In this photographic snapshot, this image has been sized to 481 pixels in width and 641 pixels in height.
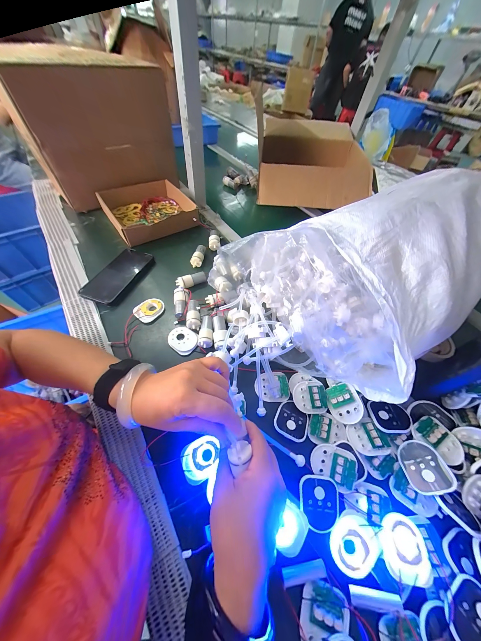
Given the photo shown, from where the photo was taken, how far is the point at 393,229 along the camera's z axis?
0.313 meters

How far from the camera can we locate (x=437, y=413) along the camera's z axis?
1.009 feet

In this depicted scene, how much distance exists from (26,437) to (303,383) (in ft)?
1.121

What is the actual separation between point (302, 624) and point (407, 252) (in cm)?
47.0

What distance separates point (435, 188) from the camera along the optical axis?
1.196ft

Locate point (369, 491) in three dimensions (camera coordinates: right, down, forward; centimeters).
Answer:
(17.3, 22.9, 27.2)

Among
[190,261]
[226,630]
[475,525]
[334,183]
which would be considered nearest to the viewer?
[226,630]

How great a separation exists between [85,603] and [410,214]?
56.7 cm

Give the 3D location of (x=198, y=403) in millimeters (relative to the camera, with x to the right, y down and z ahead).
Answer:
(-40, 79, 194)

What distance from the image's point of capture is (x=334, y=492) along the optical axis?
26.5 cm

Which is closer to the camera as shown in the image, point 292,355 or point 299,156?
point 292,355

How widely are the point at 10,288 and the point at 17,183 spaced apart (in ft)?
1.991

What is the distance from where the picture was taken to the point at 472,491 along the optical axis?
26.0 centimetres

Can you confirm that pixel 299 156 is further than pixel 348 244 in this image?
Yes

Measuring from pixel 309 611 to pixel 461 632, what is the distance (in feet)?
0.489

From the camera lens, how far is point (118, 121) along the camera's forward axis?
55.2cm

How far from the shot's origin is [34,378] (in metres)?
0.256

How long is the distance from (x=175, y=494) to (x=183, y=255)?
47.0 centimetres

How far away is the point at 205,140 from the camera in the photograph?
1.084 m

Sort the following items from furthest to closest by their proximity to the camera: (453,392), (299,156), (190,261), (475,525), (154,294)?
(299,156) → (190,261) → (154,294) → (453,392) → (475,525)

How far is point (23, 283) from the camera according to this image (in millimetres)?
1106

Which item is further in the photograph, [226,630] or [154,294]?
[154,294]

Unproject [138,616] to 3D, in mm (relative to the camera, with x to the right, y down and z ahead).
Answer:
(-85, 246, 168)
